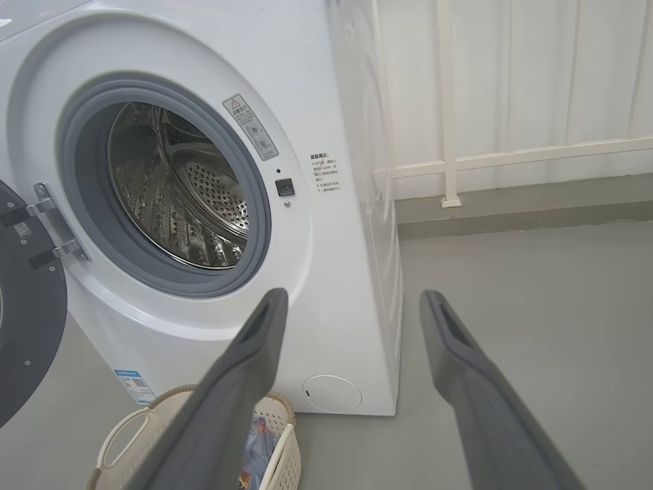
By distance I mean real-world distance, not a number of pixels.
<question>how far is it point x=408, y=73 to point x=596, y=233
Don't use digits.</question>
<answer>Thirty inches.</answer>
<question>Give the pixel coordinates of the basket. Not visible? Then just say "null".</question>
<answer>x=120, y=435</answer>
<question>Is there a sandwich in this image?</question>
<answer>No.</answer>
<question>How far does the camera sit from the white railing near x=523, y=157? Don't use digits. Not visible? Then just say "null".</question>
<answer>Forty-one inches.</answer>
<question>Can you tell how far point x=575, y=99 is from the camera? Don't use digits.</question>
<answer>Thirty-eight inches.</answer>
